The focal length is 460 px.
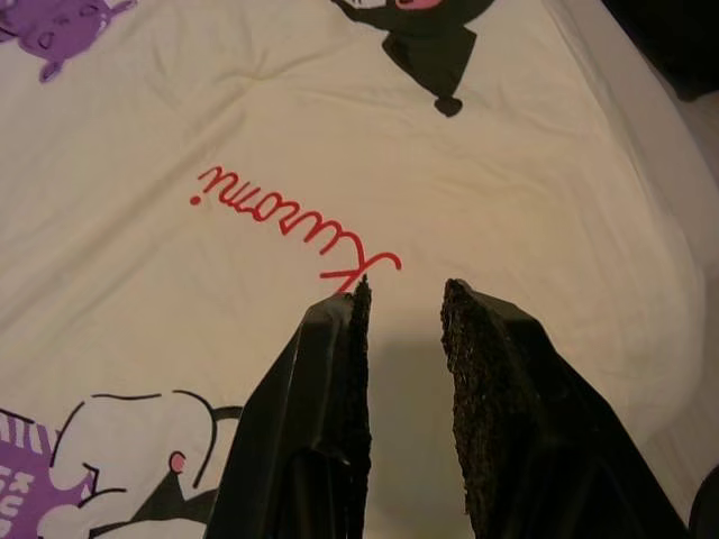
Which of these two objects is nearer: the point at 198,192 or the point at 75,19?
the point at 198,192

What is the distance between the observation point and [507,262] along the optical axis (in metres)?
0.232

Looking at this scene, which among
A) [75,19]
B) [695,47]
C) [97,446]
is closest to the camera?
[97,446]

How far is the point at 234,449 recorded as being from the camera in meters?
0.065

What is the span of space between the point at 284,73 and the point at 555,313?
8.52 inches

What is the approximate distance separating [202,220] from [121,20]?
17.9 cm

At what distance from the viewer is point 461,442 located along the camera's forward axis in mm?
104

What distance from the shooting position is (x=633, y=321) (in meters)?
0.225

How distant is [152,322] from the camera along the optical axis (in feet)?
0.769

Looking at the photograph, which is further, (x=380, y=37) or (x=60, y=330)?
(x=380, y=37)

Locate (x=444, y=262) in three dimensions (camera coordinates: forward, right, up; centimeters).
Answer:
(23.3, 4.4, 0.2)

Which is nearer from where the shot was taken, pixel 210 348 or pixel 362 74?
pixel 210 348

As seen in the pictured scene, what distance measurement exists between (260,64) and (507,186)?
177 millimetres

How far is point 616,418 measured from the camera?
6.5 centimetres

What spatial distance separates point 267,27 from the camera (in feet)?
1.004

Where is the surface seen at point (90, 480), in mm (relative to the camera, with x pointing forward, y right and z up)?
(211, -125, -100)

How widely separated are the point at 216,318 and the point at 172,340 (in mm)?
24

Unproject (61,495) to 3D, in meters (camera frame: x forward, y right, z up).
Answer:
(0.210, -0.137, -0.106)

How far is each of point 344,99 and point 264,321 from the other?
0.143 m

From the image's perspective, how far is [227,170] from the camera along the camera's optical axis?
267mm

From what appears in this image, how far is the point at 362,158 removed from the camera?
0.259 metres

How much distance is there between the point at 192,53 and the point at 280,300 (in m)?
0.189

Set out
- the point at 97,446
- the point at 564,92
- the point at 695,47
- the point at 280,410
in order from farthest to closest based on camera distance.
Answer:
the point at 695,47
the point at 564,92
the point at 97,446
the point at 280,410
